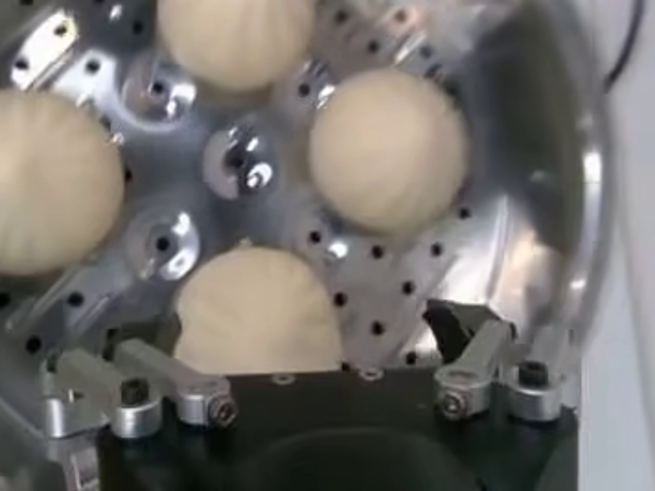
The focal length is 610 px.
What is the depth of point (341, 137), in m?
0.26
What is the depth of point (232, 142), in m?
0.28
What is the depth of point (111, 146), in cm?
24.9
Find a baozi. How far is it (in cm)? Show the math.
Pixel: (254, 311)
Opposite edges: (177, 309), (333, 309)
Size in pixels = 333 - 177 = 156 px
True size ≈ 6.7 cm
Distance from the camera = focal length * true size / size in pixels = 610 * 6.7 / 156 = 26.2 cm
